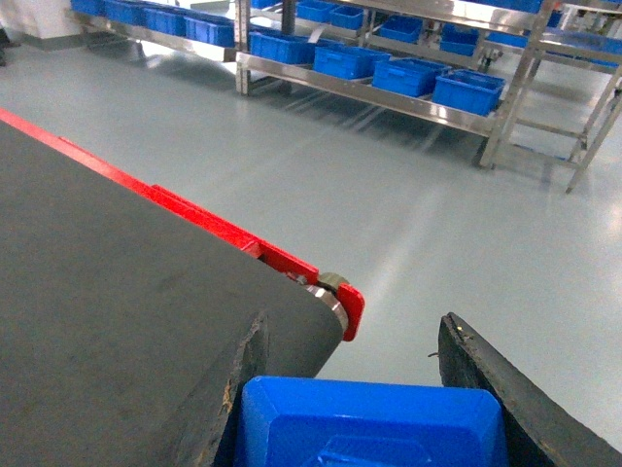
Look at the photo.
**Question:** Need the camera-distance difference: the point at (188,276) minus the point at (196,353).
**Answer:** ~0.083 m

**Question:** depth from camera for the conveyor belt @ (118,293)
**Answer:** ~0.456 m

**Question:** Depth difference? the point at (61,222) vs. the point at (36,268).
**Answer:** ~0.074 m

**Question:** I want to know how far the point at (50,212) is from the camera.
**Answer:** ~0.565 m

